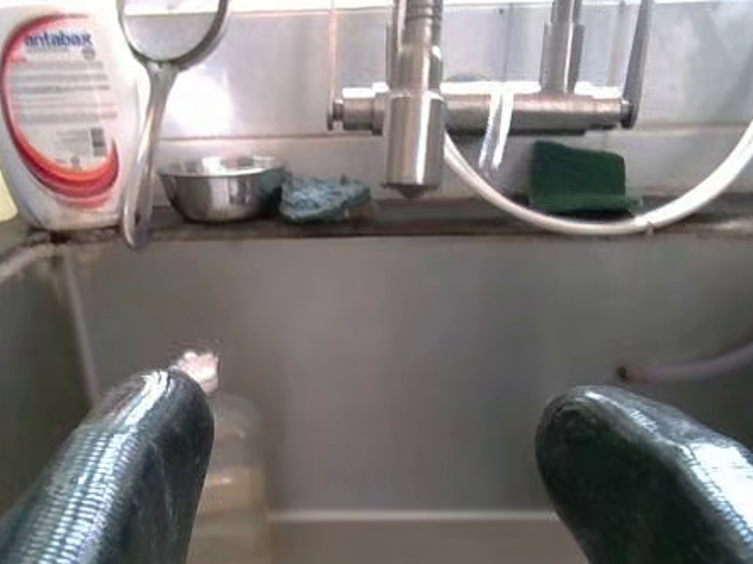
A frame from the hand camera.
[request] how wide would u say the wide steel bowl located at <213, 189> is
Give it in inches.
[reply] About 2.9 in.
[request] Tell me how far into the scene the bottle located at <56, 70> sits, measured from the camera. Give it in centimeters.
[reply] 40.4 cm, roughly.
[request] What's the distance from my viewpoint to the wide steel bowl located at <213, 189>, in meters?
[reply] About 0.432 m.
